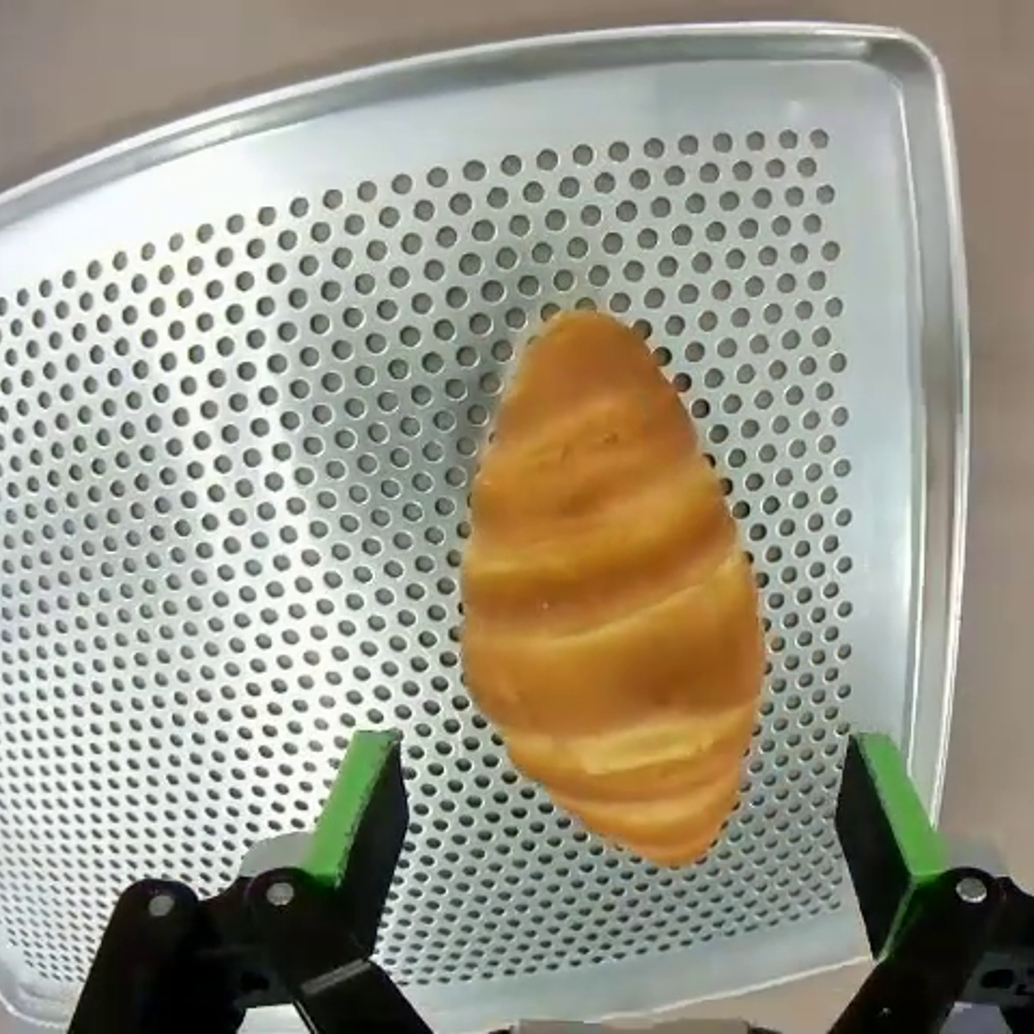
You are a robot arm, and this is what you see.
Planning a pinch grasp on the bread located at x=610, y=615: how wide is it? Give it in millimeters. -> Roughly 65 mm
